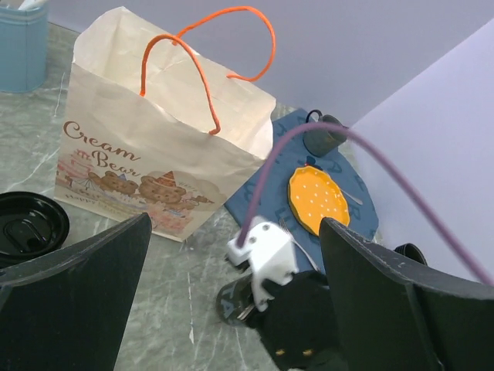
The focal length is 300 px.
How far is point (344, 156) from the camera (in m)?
0.96
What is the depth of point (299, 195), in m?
0.73
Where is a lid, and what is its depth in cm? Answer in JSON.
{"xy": [33, 220], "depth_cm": 36.2}
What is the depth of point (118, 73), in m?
0.38
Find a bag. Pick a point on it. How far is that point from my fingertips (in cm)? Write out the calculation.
Where the fingertips would meet: at (233, 223), depth: about 14.9 cm
Bag: at (141, 151), depth: about 32.7 cm
Ahead = object depth - fingertip depth = 32.7 - 14.9 = 17.8 cm
Right of the fingertips: about -10.7 cm
Down from the fingertips: about -5.7 cm
Straight-line distance = sqrt(ahead^2 + right^2 + down^2) = sqrt(17.8^2 + (-10.7)^2 + (-5.7)^2) = 21.5 cm
